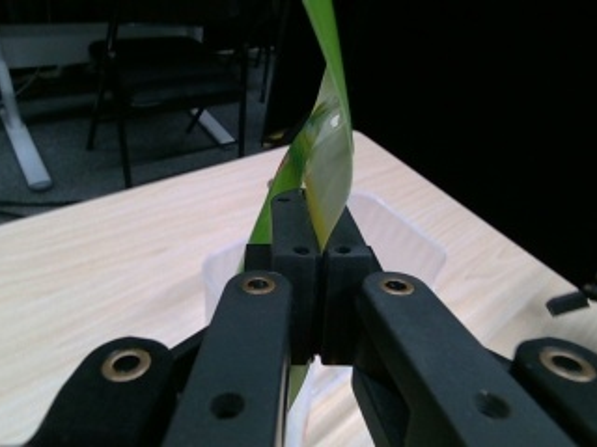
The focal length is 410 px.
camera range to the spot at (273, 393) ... 0.05 m.
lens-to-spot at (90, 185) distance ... 1.42 m.
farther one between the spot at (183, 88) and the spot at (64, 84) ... The spot at (64, 84).
